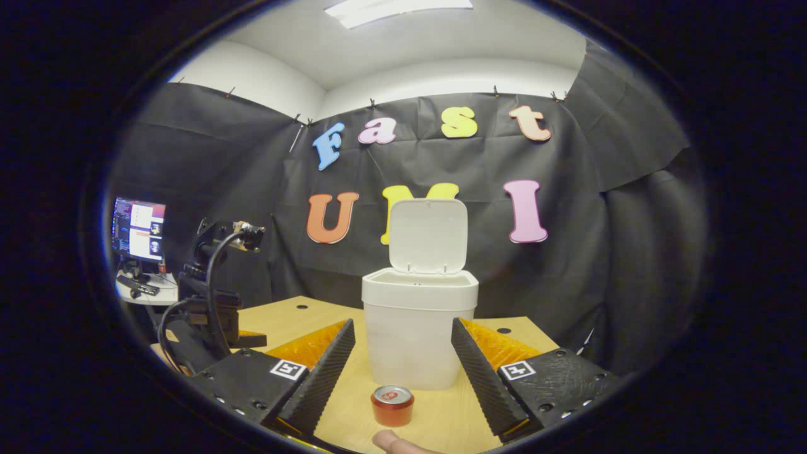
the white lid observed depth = 488 mm
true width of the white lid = 193 mm
